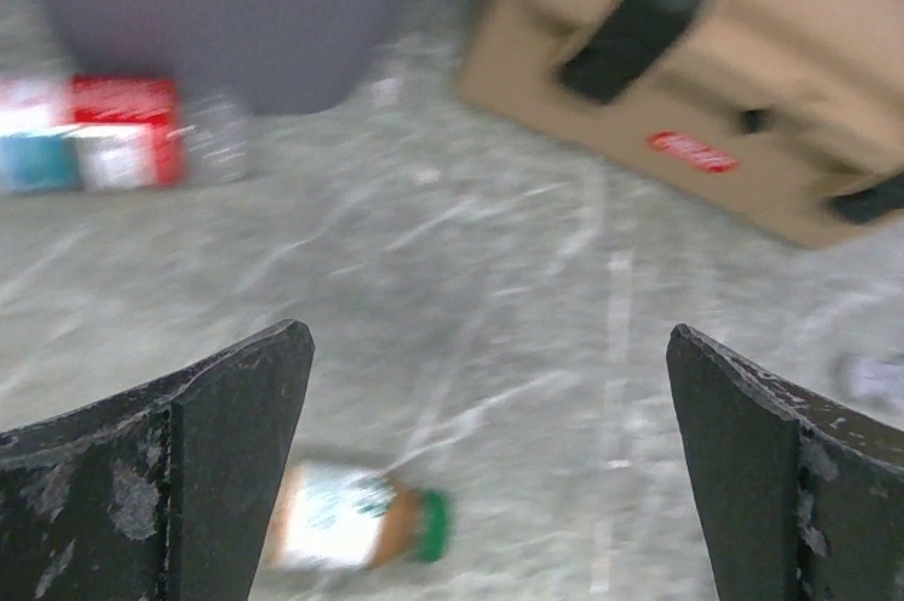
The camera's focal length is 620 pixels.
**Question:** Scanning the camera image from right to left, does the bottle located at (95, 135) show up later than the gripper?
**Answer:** Yes.

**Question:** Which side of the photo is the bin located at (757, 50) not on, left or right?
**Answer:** Left.

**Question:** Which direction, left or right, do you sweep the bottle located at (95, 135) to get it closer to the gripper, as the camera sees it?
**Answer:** Right.

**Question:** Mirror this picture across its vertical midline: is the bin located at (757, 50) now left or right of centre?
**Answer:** Left.

